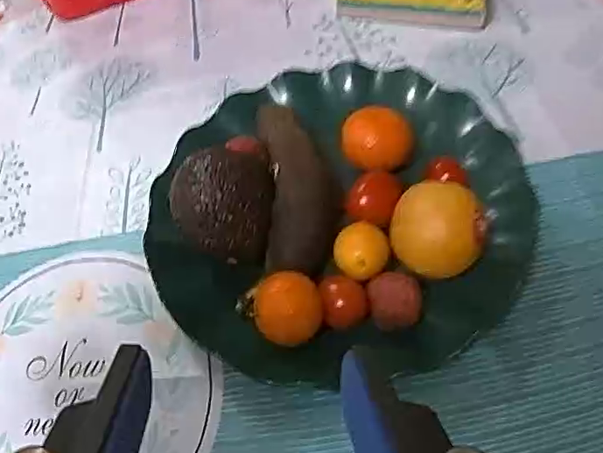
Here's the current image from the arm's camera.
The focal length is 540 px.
- Across the image, toward the dark green wavy plate located at x=201, y=289, which way does the lemon located at x=440, y=222 need to go? Left or right?
- Left.
- which way does the avocado located at x=221, y=190 move in the image to get to the dark green wavy plate located at x=201, y=289, up or down?
- Down.
- In the wrist camera image, does the avocado located at x=221, y=190 need to be moved right or left to be at the lemon located at x=440, y=222?
- Right.
- Would a 3.9 centimetres gap between the fingers be too small for the avocado located at x=221, y=190? Answer yes or no.
- Yes.
